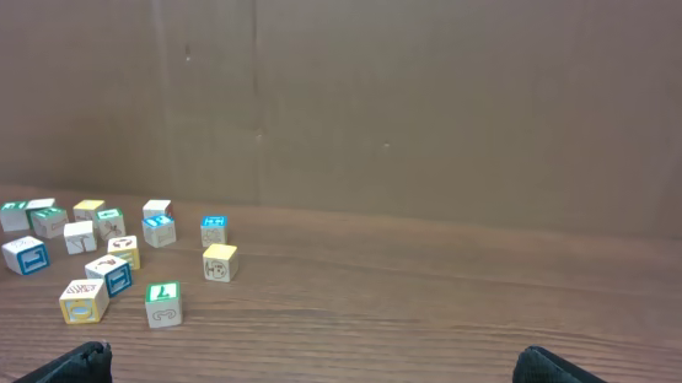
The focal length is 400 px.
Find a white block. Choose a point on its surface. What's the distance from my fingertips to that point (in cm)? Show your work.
Where the fingertips would meet: at (323, 365), depth ≈ 9.5 cm
White block: at (162, 296), depth ≈ 36.9 cm
Ahead = object depth − fingertip depth = 36.9 − 9.5 = 27.4 cm
Right of the fingertips ≈ -15.0 cm
Down from the fingertips ≈ 3.7 cm
Straight-line distance = √(ahead² + right² + down²) = √(27.4² + (-15.0)² + 3.7²) = 31.5 cm
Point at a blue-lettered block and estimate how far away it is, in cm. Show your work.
Location: (26, 257)
Edges: (20, 238), (31, 272)
Apparent size = √((31 − 20)² + (272 − 238)²) = 36 px
Actual size ≈ 4.0 cm
Distance = focal length × actual size / apparent size = 400 × 4.0 / 36 = 44.4 cm
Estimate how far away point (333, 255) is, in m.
0.512
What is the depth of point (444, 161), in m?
0.589
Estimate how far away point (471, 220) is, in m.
0.624
